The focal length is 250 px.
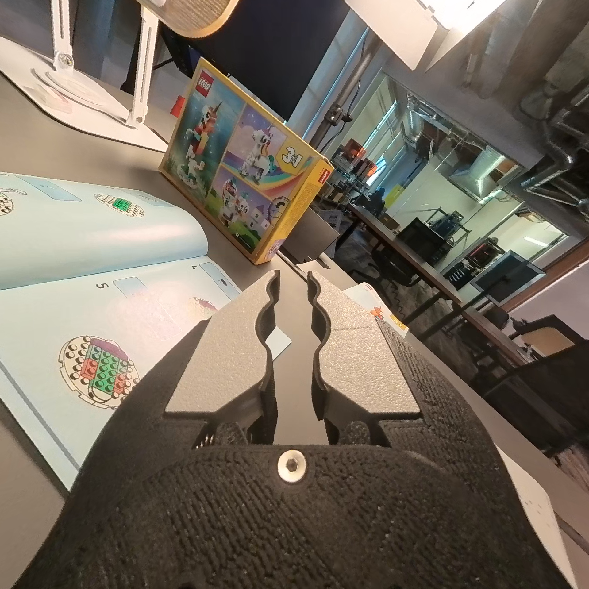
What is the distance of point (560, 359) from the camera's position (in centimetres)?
139.6

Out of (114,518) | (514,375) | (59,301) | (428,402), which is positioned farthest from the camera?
(514,375)

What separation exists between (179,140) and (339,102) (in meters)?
0.40

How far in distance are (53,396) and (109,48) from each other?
2687 mm

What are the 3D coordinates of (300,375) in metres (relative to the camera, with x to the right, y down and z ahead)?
(0.005, 0.071, 0.217)

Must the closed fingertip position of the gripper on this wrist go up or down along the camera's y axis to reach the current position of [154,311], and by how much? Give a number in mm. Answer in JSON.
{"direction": "down", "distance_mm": 26}

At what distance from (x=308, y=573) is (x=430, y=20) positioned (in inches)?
28.31

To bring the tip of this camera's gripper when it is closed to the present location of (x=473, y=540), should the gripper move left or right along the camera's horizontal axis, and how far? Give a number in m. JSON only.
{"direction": "right", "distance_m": 0.030}

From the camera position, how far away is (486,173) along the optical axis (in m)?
4.75

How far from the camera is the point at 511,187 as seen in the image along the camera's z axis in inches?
174.16

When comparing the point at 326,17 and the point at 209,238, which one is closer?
the point at 209,238

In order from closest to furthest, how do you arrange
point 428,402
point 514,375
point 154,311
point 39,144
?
point 428,402
point 154,311
point 39,144
point 514,375

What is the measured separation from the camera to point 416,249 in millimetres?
2857

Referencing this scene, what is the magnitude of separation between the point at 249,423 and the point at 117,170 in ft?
1.08

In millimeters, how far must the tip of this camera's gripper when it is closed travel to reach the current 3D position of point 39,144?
282

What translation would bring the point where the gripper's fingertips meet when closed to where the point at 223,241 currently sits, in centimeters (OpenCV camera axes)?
(-8.7, -5.2, 15.2)

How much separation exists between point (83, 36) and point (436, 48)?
99.17 inches

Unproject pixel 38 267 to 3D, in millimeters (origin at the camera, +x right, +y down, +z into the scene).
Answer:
(-146, -16, 140)

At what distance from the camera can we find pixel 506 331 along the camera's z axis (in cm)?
418.6

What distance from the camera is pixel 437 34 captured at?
46.3 centimetres

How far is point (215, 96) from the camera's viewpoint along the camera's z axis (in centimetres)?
27.7

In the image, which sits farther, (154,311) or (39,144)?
(39,144)

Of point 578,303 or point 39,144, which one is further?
point 578,303

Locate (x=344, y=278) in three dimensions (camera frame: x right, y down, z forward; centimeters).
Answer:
(9.7, -3.1, 48.2)

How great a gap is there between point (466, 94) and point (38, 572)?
5.40 metres

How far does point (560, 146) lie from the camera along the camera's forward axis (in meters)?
3.25

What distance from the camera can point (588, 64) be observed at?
232.1cm
